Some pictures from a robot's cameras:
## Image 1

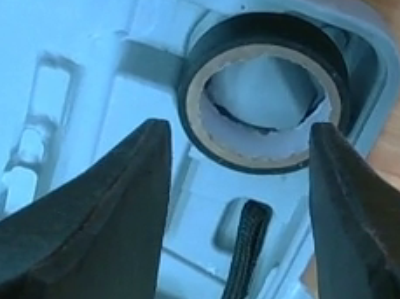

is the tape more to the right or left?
Right.

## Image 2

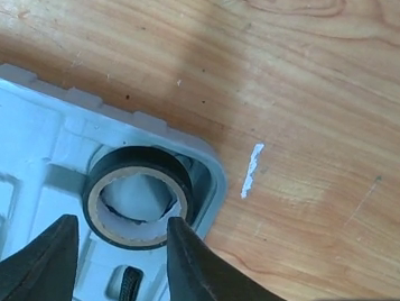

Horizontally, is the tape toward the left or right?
Left.

